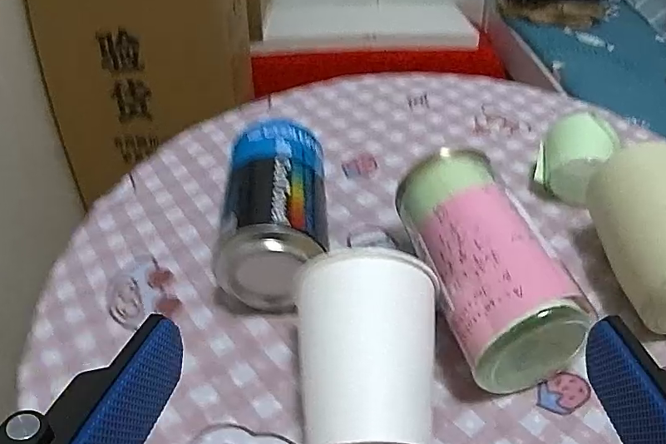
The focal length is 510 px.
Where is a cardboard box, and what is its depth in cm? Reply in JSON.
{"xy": [134, 39], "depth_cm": 92.8}
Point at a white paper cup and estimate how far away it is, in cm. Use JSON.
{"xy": [366, 355], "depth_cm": 20.1}
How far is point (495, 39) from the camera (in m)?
1.62
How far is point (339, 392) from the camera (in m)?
0.19
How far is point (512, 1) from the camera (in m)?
1.50
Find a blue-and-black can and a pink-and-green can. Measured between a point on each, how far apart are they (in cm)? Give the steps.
Blue-and-black can: at (271, 222), depth ≈ 25.3 cm
Pink-and-green can: at (491, 263), depth ≈ 23.6 cm
Difference across the image ≈ 10.9 cm
Depth difference = 25.3 − 23.6 = 1.7 cm
Straight-line distance = √(difference across the image² + depth difference²) = √(10.9² + 1.7²) = 11.0 cm
